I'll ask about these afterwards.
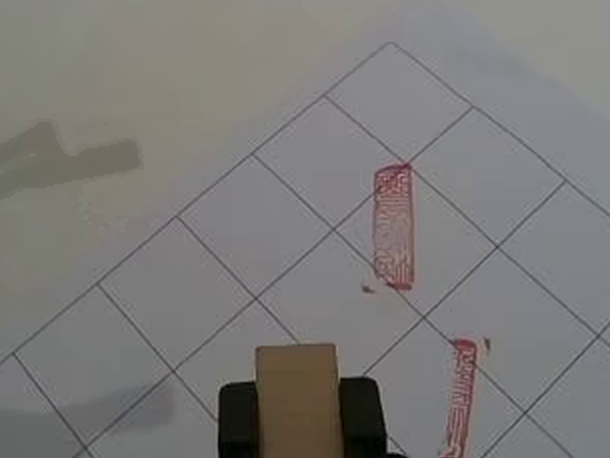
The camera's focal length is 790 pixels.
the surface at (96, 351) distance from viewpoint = 23.9 centimeters
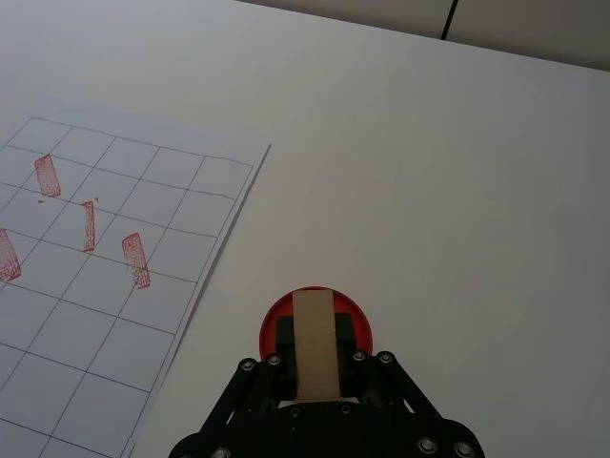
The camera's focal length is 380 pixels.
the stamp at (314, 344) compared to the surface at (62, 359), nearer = The stamp at (314, 344)
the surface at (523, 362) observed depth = 22.2 centimeters
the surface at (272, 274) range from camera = 24.6 centimeters
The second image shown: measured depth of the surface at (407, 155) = 29.4 centimeters
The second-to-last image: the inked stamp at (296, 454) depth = 16.2 centimeters
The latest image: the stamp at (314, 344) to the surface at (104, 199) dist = 19.8 centimeters
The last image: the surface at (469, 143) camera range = 29.9 centimeters
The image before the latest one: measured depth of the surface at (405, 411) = 22.8 centimeters
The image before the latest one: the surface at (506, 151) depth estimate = 25.6 centimeters
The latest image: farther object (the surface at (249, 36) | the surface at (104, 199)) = The surface at (249, 36)
